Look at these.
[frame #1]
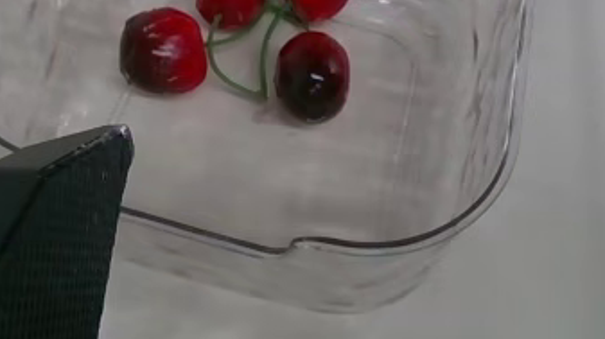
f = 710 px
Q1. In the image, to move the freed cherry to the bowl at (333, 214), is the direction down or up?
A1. Down.

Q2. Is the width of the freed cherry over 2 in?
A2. No.

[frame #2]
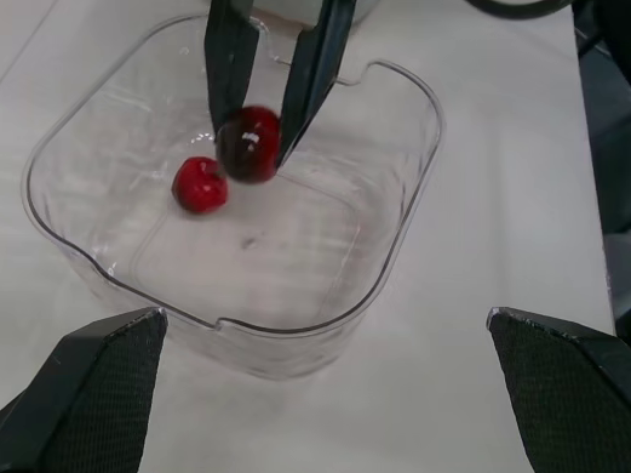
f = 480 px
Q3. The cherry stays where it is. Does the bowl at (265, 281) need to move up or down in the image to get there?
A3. Up.

